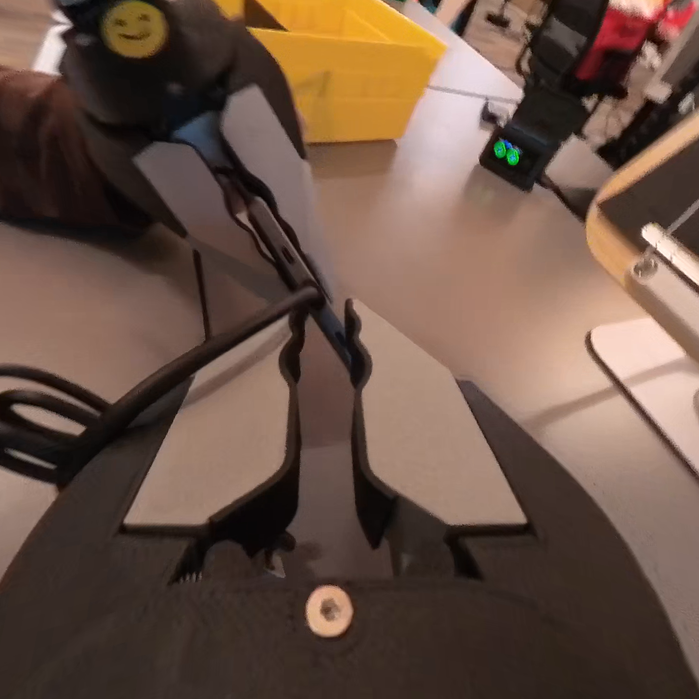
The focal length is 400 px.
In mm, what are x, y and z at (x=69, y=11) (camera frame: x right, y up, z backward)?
(-117, 141, -153)

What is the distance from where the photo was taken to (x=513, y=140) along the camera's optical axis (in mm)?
471

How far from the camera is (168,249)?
27.8 centimetres

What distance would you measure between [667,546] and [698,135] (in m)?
0.25

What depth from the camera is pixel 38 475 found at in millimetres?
115

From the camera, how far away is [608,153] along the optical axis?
235.4 cm

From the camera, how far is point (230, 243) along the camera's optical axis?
0.17 meters

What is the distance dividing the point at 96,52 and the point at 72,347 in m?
0.15

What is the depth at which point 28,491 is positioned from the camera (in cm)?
16.9

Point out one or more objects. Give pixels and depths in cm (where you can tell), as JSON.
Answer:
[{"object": "slim USB-C hub", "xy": [289, 246], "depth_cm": 16.5}, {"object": "black USB-C cable", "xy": [182, 368]}]

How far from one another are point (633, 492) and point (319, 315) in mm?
235

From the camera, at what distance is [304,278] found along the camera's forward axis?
0.546ft

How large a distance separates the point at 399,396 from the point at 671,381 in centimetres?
34.2

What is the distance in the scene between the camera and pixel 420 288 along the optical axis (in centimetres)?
32.7

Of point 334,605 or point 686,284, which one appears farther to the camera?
point 686,284

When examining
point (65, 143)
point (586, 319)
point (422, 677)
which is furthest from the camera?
point (586, 319)

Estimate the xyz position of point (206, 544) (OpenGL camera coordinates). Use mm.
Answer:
(-23, -31, -62)

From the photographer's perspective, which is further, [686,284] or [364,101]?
[364,101]
